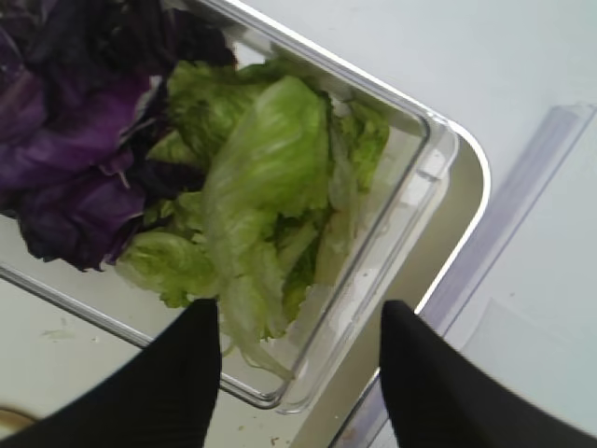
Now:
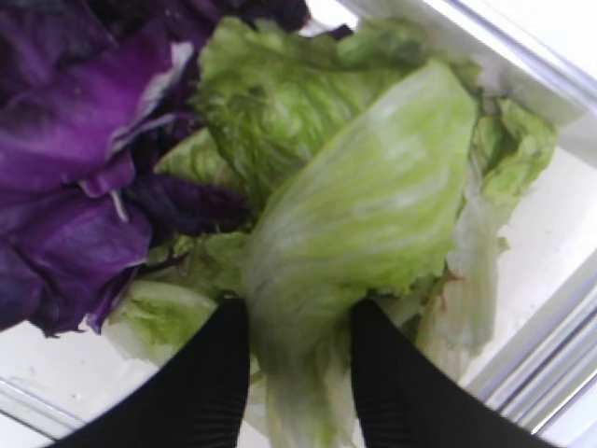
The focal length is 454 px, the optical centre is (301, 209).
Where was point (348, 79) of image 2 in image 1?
[251, 90]
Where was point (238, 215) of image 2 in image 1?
[198, 180]
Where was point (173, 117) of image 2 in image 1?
[154, 120]
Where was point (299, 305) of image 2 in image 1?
[232, 223]
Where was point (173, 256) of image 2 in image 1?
[161, 217]
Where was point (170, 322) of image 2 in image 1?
[160, 258]
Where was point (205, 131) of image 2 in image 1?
[175, 131]
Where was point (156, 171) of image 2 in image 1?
[147, 158]
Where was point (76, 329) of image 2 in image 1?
[99, 267]
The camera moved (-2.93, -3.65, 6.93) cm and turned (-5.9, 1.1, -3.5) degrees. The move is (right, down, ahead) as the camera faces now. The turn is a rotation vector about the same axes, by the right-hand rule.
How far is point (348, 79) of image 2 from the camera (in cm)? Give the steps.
Match in image 1: (251, 90)
Lens distortion: small
Corrected for the turn = (251, 90) rotated by (5.9, -1.1, 3.5) degrees = (249, 35)
Disparity in x = 249 − 348 = -99 px
Pixels from centre = 249 − 301 = -52 px
Depth = (focal length × move right − pixels from centre × move ahead) ÷ disparity = (454 × (-2.93) − (-52) × 6.93) ÷ (-99) = (-1330.22 − (-360.36)) ÷ (-99) = -969.86 ÷ (-99) = 9.8 cm
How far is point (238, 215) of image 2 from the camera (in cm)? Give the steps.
Match in image 1: (198, 180)
Lens distortion: small
Corrected for the turn = (198, 180) rotated by (5.9, -1.1, 3.5) degrees = (191, 126)
Disparity in y = 126 − 215 = -89 px
Pixels from centre = 126 − 209 = -83 px
Depth = (focal length × move down − pixels from centre × move ahead) ÷ disparity = (454 × (-3.65) − (-83) × 6.93) ÷ (-89) = (-1657.1 − (-575.19)) ÷ (-89) = -1081.91 ÷ (-89) = 12.2 cm
